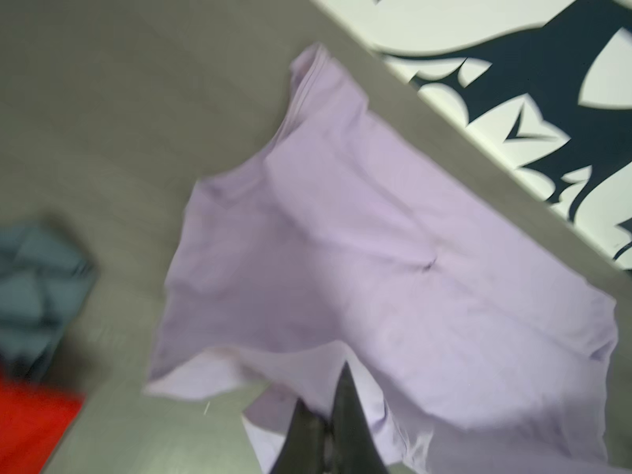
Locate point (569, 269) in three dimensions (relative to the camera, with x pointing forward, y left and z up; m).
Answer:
(0.449, -0.444, -0.053)

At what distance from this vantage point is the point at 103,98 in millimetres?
229

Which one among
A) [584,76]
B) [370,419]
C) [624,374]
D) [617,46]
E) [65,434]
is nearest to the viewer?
[370,419]

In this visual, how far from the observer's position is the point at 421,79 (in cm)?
38.9

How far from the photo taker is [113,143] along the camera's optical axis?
228 millimetres

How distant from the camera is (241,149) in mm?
267

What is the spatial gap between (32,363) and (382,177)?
0.341 meters

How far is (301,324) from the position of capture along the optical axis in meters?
0.266

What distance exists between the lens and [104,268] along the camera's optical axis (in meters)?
0.215

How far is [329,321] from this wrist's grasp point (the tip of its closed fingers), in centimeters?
18.5

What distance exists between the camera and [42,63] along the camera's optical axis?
217 millimetres

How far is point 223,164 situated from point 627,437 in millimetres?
750

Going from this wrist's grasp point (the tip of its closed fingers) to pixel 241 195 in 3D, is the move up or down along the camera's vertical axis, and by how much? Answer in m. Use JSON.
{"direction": "up", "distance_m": 0.086}

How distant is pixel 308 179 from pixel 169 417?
23.2 cm

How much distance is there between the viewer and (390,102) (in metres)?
0.349

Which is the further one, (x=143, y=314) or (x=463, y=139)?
(x=463, y=139)

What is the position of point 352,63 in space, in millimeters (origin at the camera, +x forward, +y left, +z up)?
(335, -48, 211)

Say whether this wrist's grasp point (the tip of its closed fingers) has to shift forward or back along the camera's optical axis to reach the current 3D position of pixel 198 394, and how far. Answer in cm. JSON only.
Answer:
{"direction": "forward", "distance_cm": 12.7}

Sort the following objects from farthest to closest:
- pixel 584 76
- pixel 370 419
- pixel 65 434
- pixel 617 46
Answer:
pixel 584 76 → pixel 617 46 → pixel 65 434 → pixel 370 419

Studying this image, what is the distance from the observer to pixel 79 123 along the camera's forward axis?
221 mm

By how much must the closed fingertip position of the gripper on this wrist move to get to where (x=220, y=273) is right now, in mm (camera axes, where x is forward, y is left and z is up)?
(150, 89, 17)

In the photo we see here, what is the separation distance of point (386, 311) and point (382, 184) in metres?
0.142

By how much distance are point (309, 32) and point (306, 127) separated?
11.9 centimetres

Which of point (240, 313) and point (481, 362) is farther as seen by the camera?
point (481, 362)

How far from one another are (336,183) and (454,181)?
7.44 inches

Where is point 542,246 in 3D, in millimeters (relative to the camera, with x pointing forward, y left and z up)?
(431, -378, -15)

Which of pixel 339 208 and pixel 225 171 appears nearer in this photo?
pixel 225 171
